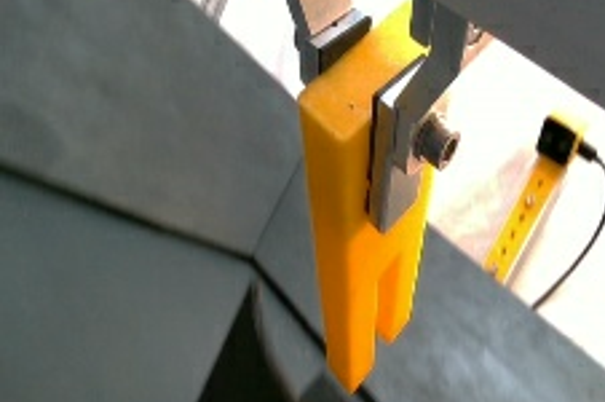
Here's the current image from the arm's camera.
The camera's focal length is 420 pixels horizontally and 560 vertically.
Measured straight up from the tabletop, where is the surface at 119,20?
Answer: 10.9 cm
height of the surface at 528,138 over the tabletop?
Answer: 29.3 cm
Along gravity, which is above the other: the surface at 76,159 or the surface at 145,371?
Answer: the surface at 76,159
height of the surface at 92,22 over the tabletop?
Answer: 9.6 cm
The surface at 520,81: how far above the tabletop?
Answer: 34.6 cm
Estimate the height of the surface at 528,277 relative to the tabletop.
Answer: 17.2 cm
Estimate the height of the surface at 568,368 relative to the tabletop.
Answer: 12.5 cm
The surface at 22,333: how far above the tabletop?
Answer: 0.0 cm
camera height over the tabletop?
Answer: 13.0 cm
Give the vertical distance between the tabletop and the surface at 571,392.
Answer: 11.2 cm
